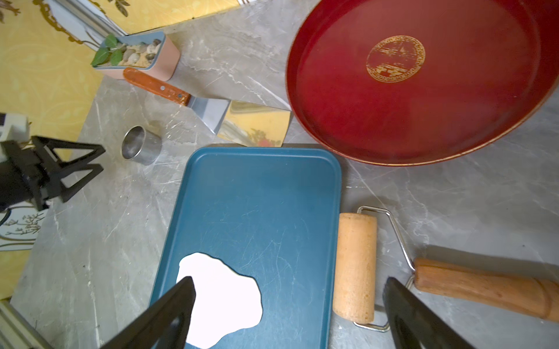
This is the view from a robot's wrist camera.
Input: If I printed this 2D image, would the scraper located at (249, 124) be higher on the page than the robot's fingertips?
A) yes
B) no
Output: A)
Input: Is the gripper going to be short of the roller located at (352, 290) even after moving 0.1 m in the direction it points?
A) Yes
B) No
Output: B)
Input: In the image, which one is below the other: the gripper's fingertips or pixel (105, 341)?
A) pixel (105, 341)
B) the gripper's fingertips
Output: A)
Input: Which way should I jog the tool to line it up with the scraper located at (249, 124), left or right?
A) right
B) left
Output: B)
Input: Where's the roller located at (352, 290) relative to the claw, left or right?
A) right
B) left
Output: A)
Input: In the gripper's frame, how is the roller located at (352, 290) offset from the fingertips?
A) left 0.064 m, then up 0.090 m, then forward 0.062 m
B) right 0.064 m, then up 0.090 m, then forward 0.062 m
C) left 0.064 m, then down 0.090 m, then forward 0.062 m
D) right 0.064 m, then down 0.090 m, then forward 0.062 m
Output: D)
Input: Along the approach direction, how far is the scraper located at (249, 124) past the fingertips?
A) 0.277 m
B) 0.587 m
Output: A)
